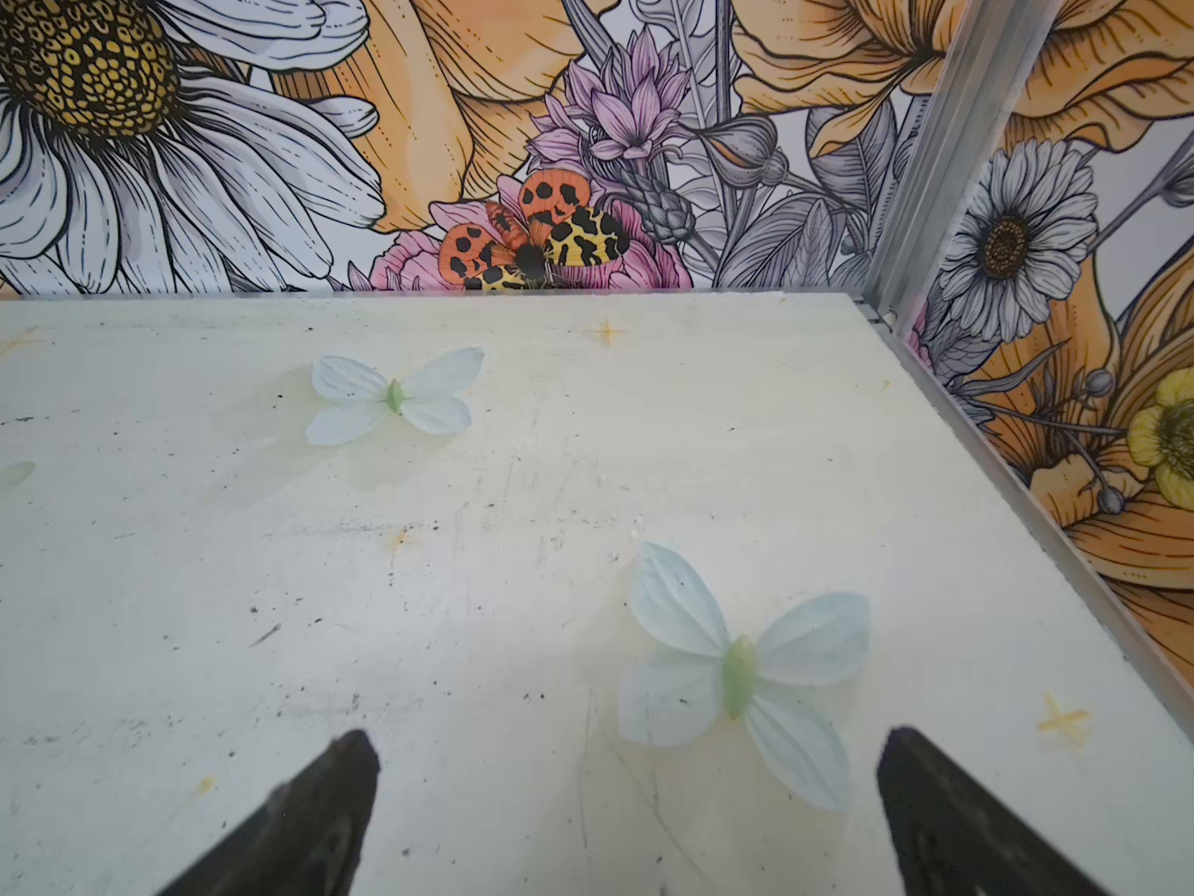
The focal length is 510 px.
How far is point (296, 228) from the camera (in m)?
0.381
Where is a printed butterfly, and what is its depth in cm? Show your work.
Position in the image: (554, 230)
Edge pixels: (440, 268), (596, 209)
Apparent span = sqrt((596 - 440)^2 + (268 - 209)^2) = 167 px
Actual span: about 13.4 cm
Depth = focal length * actual span / apparent span = 510 * 13.4 / 167 = 40.9 cm
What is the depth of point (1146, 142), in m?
0.268
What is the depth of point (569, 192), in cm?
38.7
